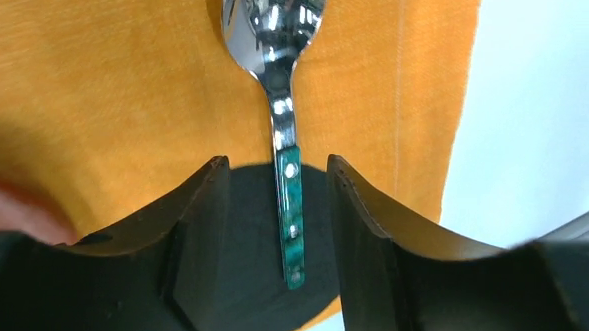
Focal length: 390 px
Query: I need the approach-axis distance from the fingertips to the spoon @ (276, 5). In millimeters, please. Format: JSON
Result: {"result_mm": 35}
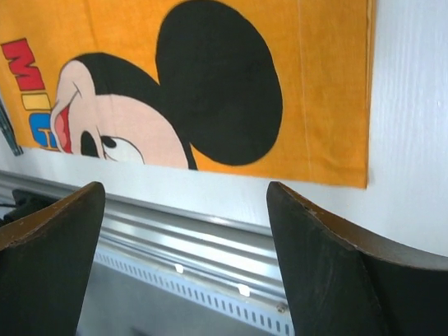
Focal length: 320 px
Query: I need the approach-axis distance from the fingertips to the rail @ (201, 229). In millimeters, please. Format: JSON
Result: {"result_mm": 95}
